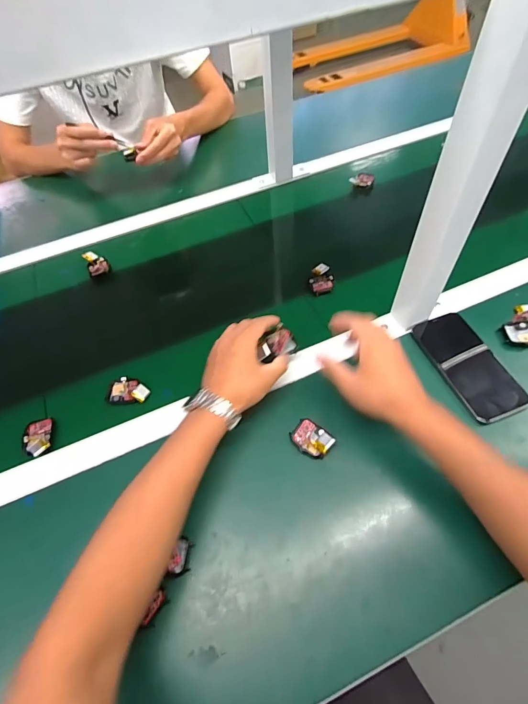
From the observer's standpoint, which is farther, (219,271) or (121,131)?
(121,131)

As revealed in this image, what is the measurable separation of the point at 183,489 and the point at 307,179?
0.66 meters

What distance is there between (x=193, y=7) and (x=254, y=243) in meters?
0.60

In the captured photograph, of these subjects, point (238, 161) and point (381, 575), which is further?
point (238, 161)

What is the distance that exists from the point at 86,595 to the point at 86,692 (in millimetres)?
58

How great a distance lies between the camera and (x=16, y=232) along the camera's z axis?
0.75 meters

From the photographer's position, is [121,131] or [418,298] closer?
[418,298]

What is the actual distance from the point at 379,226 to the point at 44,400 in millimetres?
664

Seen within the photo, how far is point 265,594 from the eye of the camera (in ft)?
1.21

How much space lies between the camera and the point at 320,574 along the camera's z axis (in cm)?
37.2

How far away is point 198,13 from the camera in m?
0.21

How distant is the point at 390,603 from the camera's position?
359 millimetres

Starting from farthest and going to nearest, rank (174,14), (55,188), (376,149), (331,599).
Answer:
1. (55,188)
2. (376,149)
3. (331,599)
4. (174,14)

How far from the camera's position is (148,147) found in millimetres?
705

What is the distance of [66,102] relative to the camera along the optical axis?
2.769 ft

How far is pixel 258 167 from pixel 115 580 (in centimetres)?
91.9

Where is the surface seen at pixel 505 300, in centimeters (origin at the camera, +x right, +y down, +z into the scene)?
(35.5, -7.5, 54.1)

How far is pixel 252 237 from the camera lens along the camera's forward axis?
80.2 cm

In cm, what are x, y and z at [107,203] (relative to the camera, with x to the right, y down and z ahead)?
(-35.5, -33.7, 83.9)

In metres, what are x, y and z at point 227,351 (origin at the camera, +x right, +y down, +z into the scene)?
(-0.042, -0.001, 0.426)

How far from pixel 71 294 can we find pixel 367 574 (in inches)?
24.67

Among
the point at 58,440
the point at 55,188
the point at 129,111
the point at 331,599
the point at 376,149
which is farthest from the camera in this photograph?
the point at 129,111

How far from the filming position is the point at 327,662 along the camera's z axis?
0.34 metres
